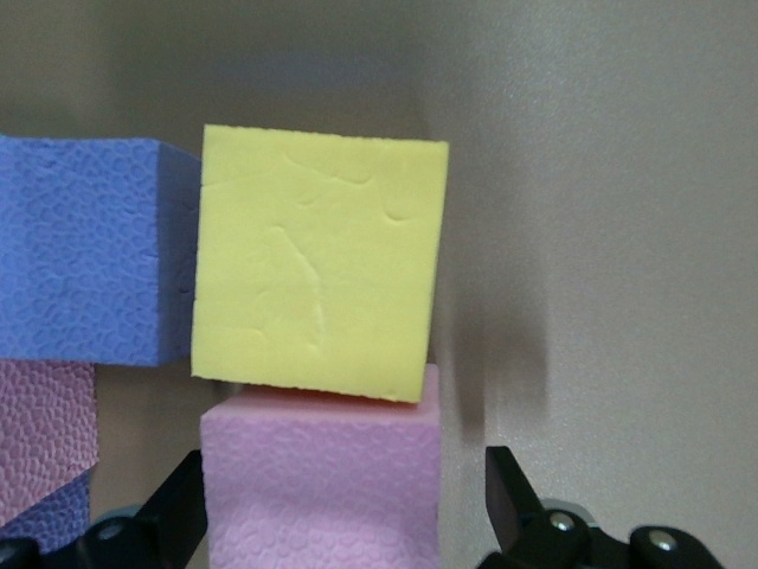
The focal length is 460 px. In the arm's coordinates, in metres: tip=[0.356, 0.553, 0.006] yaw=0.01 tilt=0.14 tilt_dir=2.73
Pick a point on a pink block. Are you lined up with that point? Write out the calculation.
Pink block: at (319, 480)
Where the gripper would land: (351, 453)
Offset right in the picture ≈ 0.002 m
Offset up in the picture ≈ 0.015 m (measured parallel to the ground, though from here the point appears below the landing spot)
Picture right, in the arm's axes = (cos(yaw), sin(yaw)) = (cos(0.01), sin(0.01)) = (1.000, 0.010)
Picture up, in the arm's axes = (-sin(yaw), cos(yaw)) = (-0.010, 1.000)
Move = offset right · picture right + offset up · picture up = 0.002 · (1.000, 0.010) + 0.015 · (-0.010, 1.000) = (0.002, 0.015) m
Goal = tip + move = (0.356, 0.553) + (0.002, 0.015) = (0.358, 0.568) m
Distance to move = √(0.002² + 0.015²) = 0.015 m
Lined up (within 0.02 m)? 0.015 < 0.02, so yes
